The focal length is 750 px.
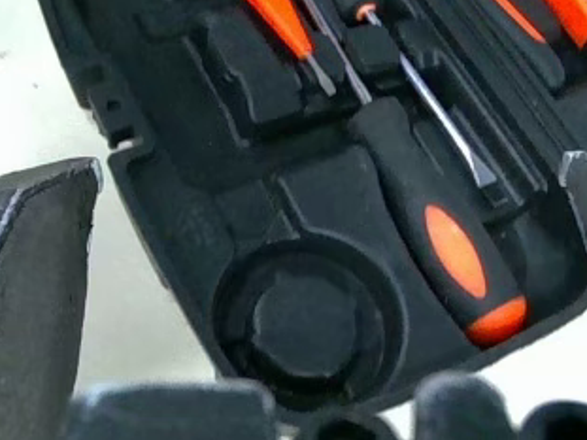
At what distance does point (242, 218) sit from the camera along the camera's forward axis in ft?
0.781

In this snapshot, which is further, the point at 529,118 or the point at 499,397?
the point at 529,118

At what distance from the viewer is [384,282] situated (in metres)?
0.233

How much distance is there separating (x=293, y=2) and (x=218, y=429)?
0.254 meters

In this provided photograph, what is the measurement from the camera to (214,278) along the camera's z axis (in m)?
0.226

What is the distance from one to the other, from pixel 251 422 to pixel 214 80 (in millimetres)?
224

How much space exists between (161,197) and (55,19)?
0.084m

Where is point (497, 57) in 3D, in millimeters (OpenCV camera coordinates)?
(76, -60, 272)

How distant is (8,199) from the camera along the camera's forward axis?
74 mm

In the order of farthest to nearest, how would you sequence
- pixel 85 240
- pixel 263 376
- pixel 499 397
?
pixel 263 376, pixel 85 240, pixel 499 397

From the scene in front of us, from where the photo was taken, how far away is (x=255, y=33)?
0.901 feet

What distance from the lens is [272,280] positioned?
23.0 centimetres

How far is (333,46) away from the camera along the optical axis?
271mm

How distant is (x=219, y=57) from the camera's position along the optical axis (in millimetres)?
265

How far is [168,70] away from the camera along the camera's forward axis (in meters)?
0.263

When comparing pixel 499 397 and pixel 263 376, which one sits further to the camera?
pixel 263 376

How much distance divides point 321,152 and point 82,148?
0.085 metres

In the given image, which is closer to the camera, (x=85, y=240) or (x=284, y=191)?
(x=85, y=240)

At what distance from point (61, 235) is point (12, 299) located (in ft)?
0.054

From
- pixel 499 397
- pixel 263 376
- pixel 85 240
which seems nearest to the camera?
pixel 499 397

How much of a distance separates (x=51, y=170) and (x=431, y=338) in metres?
0.160

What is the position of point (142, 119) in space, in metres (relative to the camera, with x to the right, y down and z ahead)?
(-0.051, -0.034, 0.246)

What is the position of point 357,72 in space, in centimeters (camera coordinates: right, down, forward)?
(2.4, -5.5, 27.1)
